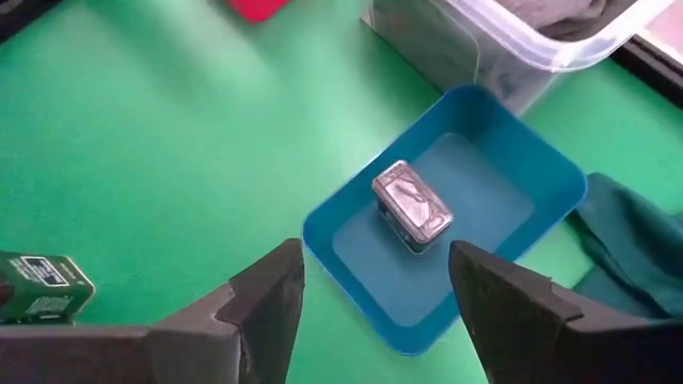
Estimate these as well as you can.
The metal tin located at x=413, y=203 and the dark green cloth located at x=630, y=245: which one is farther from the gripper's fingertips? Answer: the dark green cloth
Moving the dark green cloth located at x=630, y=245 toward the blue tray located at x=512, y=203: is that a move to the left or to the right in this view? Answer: left
